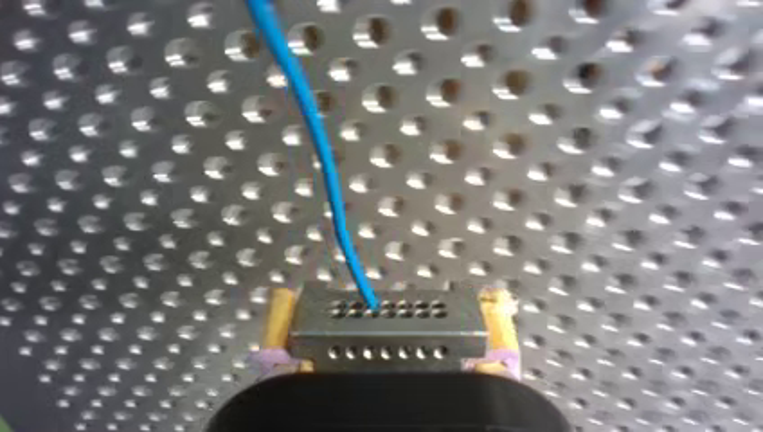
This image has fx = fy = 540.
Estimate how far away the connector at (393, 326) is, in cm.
11.6
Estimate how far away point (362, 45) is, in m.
0.160
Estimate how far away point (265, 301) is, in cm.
22.7
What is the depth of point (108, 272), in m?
0.226
